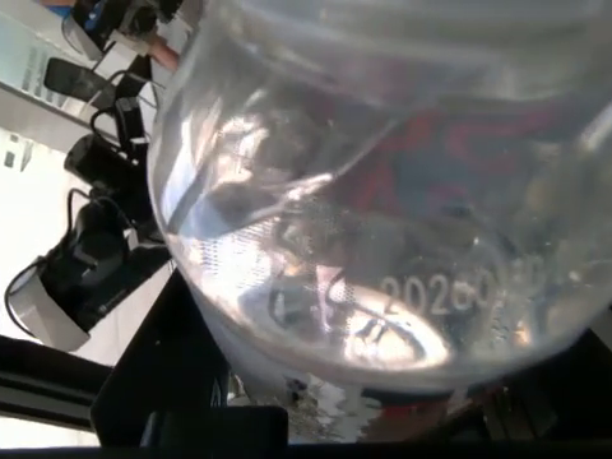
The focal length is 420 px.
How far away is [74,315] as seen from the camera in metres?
0.505

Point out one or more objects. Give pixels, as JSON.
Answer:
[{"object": "clear bottle", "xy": [408, 230]}]

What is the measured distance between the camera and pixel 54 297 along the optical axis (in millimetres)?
498

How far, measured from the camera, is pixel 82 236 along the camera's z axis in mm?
478

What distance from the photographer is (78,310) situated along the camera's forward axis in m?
0.505
